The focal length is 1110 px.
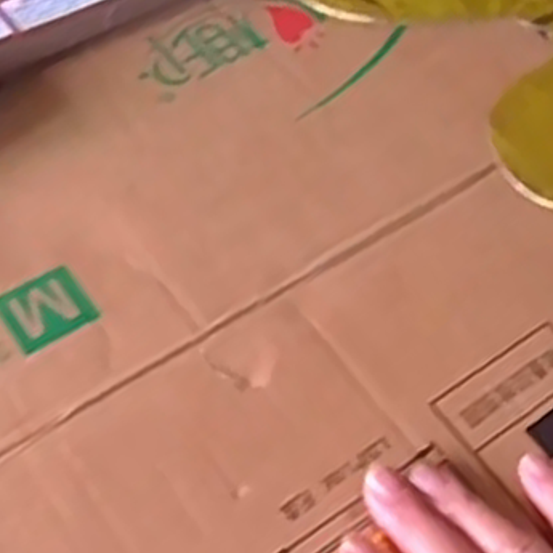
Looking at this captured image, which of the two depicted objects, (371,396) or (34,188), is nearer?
(371,396)

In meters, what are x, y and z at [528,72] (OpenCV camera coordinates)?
(0.126, -0.102, 0.541)

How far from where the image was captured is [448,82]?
1.775 ft

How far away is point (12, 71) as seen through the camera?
54.7 centimetres

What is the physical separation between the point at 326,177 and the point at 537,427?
0.489ft

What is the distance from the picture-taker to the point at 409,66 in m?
0.548

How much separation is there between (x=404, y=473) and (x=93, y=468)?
0.372ft

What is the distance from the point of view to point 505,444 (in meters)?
0.427

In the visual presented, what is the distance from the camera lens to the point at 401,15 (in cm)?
57.6

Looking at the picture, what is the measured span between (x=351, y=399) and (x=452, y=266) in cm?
7.7

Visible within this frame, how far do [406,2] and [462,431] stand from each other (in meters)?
0.255

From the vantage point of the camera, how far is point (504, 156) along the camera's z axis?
1.673 feet

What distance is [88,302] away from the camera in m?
0.466

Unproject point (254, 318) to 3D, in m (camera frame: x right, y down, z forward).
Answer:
(-0.009, 0.017, 0.459)

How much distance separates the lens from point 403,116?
1.737 ft

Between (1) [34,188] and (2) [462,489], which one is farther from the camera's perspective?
(1) [34,188]

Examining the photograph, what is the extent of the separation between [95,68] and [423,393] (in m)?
0.242

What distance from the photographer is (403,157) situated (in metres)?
0.513

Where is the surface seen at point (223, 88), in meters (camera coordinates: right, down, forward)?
(-0.026, -0.093, 0.546)

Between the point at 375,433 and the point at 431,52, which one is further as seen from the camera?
the point at 431,52

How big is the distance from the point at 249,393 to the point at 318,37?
21.5 cm
